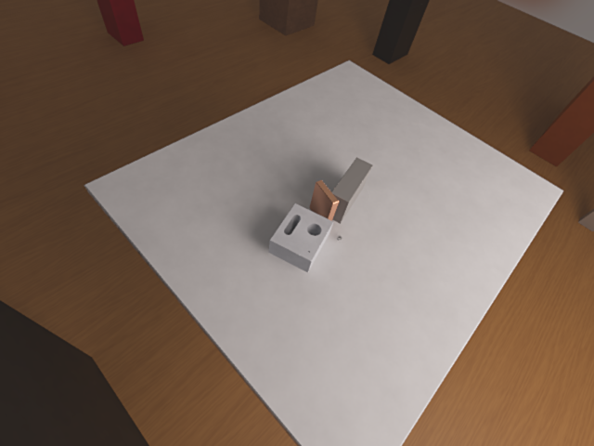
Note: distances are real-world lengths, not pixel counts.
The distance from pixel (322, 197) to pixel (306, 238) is 93 mm.
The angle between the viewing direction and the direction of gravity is 36 degrees.
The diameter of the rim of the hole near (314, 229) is 29 mm.
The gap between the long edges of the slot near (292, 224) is 16 mm.
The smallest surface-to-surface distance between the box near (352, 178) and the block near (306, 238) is 38 mm.
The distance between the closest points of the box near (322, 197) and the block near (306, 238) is 9 mm.
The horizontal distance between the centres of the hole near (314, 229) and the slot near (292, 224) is 43 mm.
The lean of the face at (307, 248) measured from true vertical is 89 degrees.
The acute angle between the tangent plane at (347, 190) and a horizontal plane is 1 degree.
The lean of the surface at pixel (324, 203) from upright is 0 degrees.
